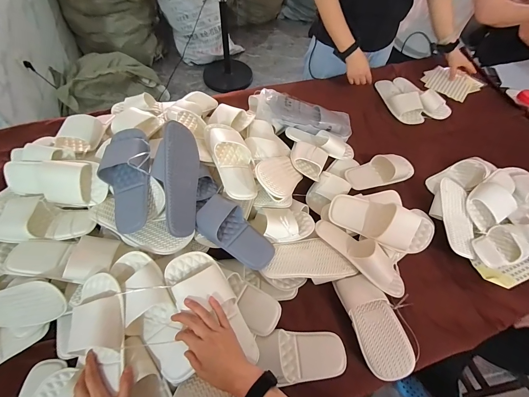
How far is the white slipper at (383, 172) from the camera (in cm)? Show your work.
Opposite edges: (345, 178), (411, 163)
Physical span parallel to the image plane ≈ 20.8 cm
Span in pixels = √((411 − 345)² + (178 − 163)²) = 68 px
Focal length ≈ 270 px
Distance = focal length × physical span ÷ span in pixels = 270 × 20.8 ÷ 68 = 82.6 cm
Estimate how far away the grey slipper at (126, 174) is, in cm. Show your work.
Opposite edges: (123, 130), (123, 233)
Physical span parallel to the image plane ≈ 21.6 cm
Span in pixels = 233 − 130 = 103 px
Distance = focal length × physical span ÷ span in pixels = 270 × 21.6 ÷ 103 = 56.6 cm
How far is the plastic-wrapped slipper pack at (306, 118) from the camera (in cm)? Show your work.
Opposite edges: (248, 99), (351, 132)
Physical span parallel to the image plane ≈ 37.1 cm
Span in pixels = √((351 − 248)² + (132 − 99)²) = 108 px
Distance = focal length × physical span ÷ span in pixels = 270 × 37.1 ÷ 108 = 92.8 cm
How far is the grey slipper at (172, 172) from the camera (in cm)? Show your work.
Opposite edges: (179, 122), (169, 233)
Physical span parallel to the image plane ≈ 24.4 cm
Span in pixels = √((179 − 169)² + (233 − 122)²) = 111 px
Distance = focal length × physical span ÷ span in pixels = 270 × 24.4 ÷ 111 = 59.4 cm
